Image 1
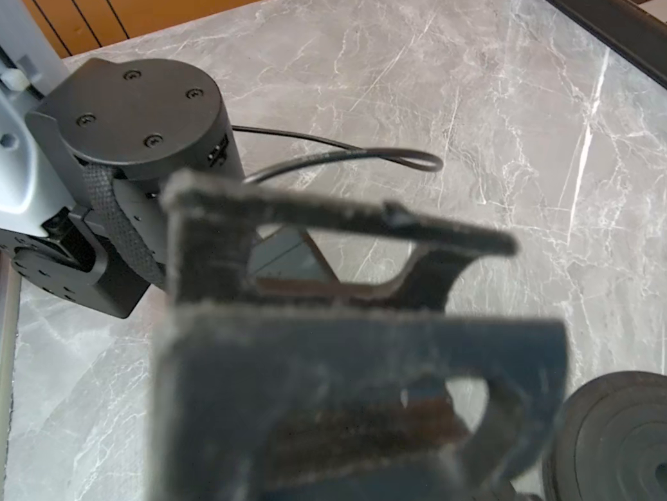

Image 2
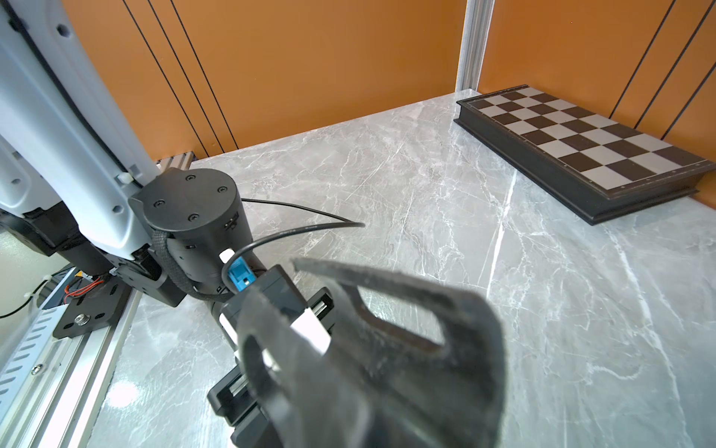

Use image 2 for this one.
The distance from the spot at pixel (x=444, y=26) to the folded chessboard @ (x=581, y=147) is 40.9 centimeters.
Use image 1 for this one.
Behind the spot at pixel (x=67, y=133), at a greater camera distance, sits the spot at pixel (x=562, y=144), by 17.2 centimeters.
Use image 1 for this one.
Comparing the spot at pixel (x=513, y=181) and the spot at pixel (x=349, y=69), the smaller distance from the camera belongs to the spot at pixel (x=513, y=181).
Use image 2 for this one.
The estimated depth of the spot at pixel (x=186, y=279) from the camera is 18.8 centimeters.
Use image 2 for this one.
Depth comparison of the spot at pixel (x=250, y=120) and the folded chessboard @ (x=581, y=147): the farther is the spot at pixel (x=250, y=120).
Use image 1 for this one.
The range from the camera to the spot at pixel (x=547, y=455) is 20.6 centimeters.
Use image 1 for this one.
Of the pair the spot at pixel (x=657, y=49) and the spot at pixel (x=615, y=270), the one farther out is the spot at pixel (x=657, y=49).
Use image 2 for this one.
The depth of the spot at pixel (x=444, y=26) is 58.1 centimeters.
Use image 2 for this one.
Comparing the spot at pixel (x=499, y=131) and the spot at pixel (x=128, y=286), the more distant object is the spot at pixel (x=499, y=131).
